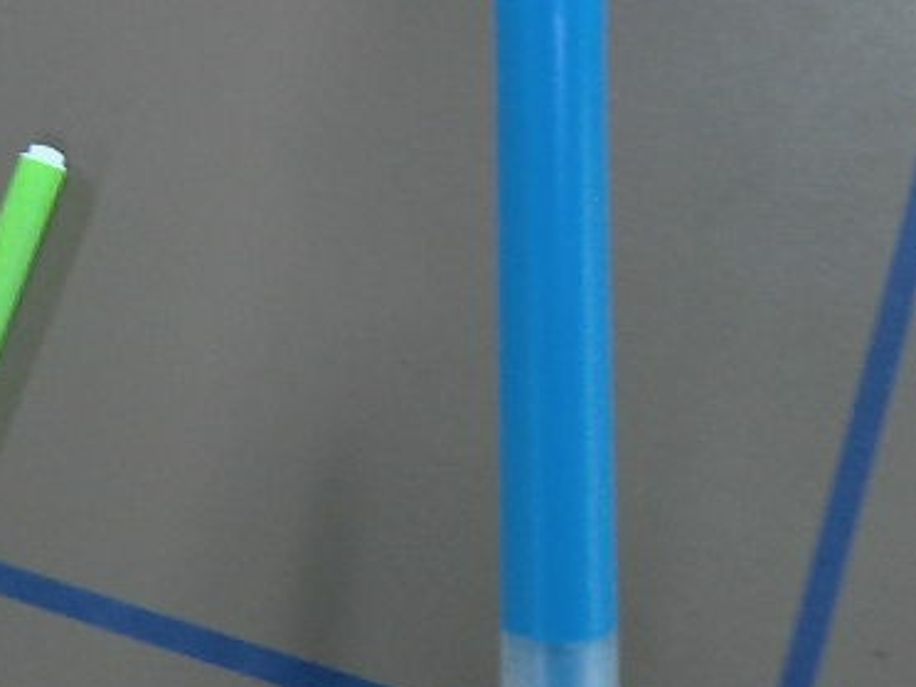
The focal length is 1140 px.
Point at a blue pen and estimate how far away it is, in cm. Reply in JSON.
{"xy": [555, 382], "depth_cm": 14.6}
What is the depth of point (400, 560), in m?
0.360
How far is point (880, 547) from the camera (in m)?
0.346
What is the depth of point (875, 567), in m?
0.345
